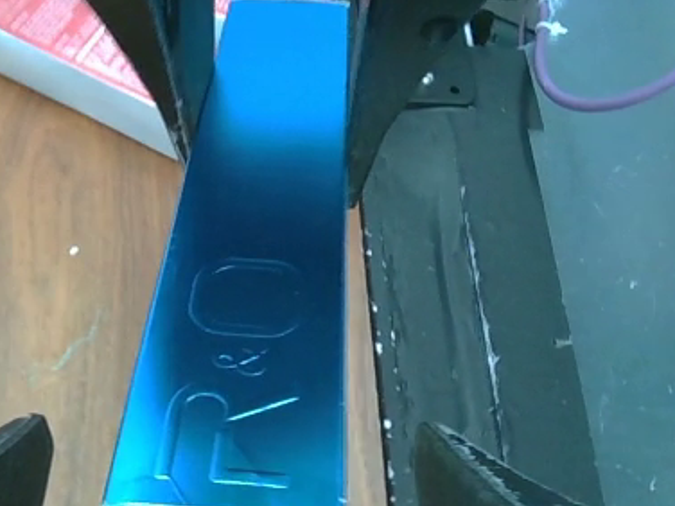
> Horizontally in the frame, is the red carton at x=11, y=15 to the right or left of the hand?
left
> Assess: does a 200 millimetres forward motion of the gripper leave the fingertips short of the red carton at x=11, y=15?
yes
